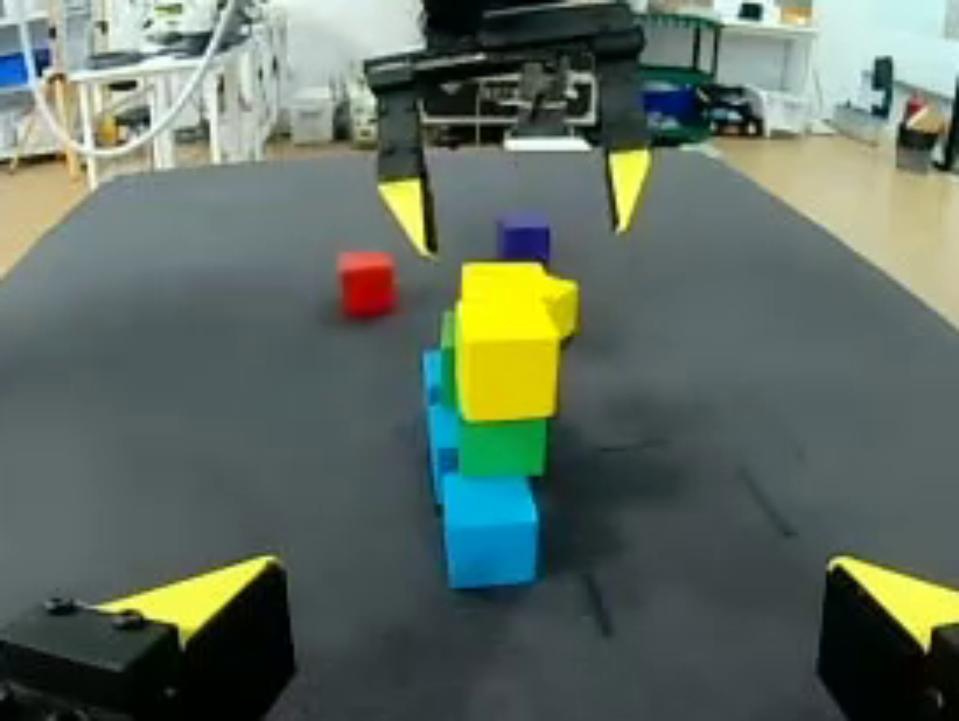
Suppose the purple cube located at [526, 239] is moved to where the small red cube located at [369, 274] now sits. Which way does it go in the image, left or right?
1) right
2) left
2) left
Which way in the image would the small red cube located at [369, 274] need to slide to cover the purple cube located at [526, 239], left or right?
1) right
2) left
1) right
